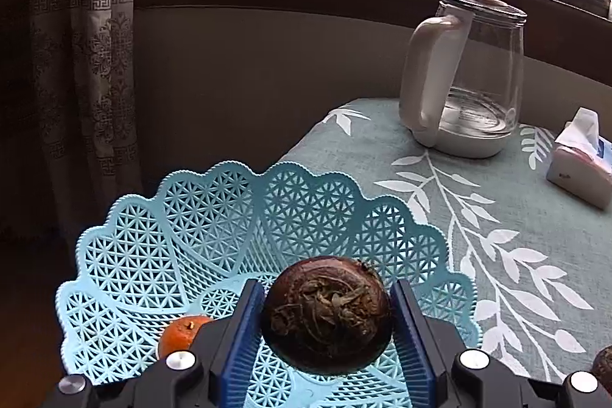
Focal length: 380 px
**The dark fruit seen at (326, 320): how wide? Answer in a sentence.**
To fit around the dark fruit seen at (326, 320), the fingers should spread 0.039m.

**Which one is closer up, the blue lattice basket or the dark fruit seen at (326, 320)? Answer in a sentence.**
Of the blue lattice basket and the dark fruit seen at (326, 320), the lower depth value goes to the dark fruit.

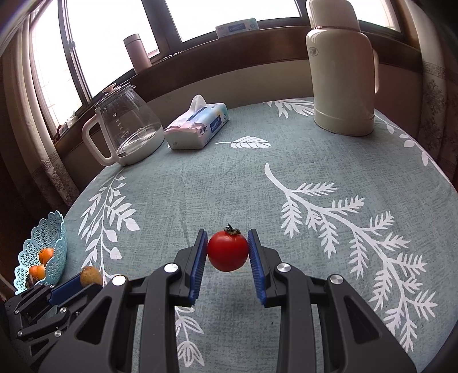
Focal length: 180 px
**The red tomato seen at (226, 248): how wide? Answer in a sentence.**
To fit around the red tomato seen at (226, 248), the fingers should spread 0.029m.

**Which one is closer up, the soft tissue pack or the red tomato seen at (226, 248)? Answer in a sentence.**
Of the soft tissue pack and the red tomato seen at (226, 248), the lower depth value goes to the red tomato.

